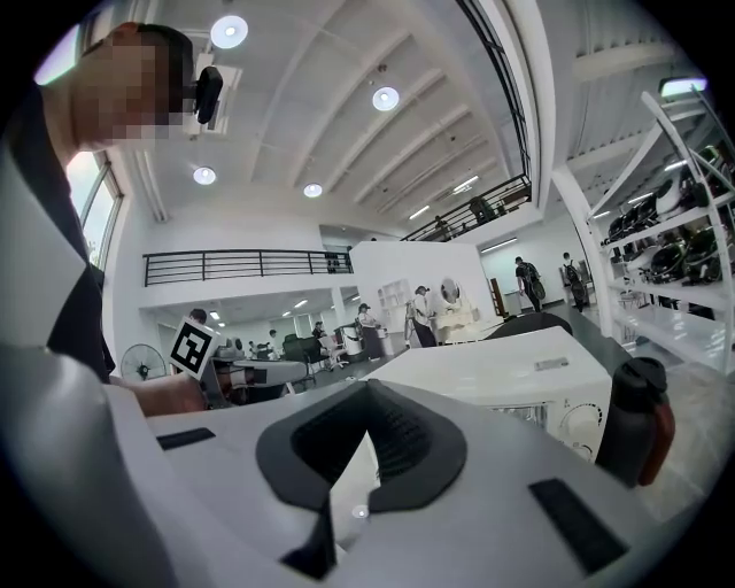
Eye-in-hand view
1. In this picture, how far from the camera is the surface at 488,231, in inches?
It's roughly 145.8 in from the lens.
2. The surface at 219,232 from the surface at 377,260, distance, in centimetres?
Best guess: 423.4 cm.
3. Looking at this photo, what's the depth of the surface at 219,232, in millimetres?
About 3415 mm from the camera.
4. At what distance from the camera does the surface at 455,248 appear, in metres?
3.496 m from the camera.
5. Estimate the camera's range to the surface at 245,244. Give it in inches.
The camera is 151.0 in from the surface at 245,244.
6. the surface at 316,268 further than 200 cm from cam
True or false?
true
